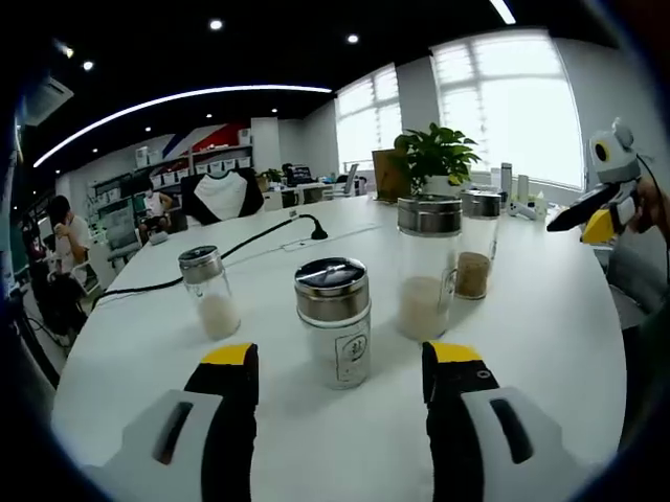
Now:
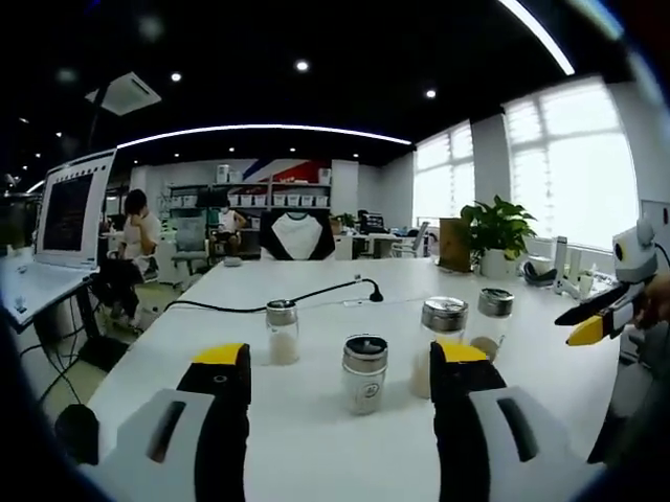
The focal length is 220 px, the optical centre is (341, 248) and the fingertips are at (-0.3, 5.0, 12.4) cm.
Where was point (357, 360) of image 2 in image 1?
[322, 299]
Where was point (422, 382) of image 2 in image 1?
[419, 317]
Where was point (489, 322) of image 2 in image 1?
[478, 226]
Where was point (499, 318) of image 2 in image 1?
[489, 219]
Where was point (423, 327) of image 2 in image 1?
[401, 237]
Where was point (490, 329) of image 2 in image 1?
[481, 235]
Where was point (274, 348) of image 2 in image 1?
[207, 319]
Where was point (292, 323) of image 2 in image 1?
[217, 276]
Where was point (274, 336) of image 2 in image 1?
[202, 302]
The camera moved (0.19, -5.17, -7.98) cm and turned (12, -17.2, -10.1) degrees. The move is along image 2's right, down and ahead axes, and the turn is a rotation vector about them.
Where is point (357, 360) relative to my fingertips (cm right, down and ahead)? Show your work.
Same point in image 1: (322, 299)
Lens distortion: too large to triangulate
Depth by eye ≈ 18.4 cm
Right of the camera ≈ 1.4 cm
Down from the camera ≈ 10.3 cm
Offset = (right, down, depth) − fingertips = (1.4, 10.3, 18.4) − (-0.3, 5.0, 12.4) = (1.7, 5.3, 6.0) cm
Is that point where the fingertips would close? no
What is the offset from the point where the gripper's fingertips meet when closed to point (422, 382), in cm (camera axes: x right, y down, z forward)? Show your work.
Same point in image 1: (419, 317)
Lens distortion: too large to triangulate
Depth by eye ≈ 21.1 cm
Right of the camera ≈ 9.4 cm
Down from the camera ≈ 15.7 cm
Offset = (right, down, depth) − fingertips = (9.4, 15.7, 21.1) − (-0.3, 5.0, 12.4) = (9.7, 10.7, 8.7) cm
Is that point where the fingertips would close? no
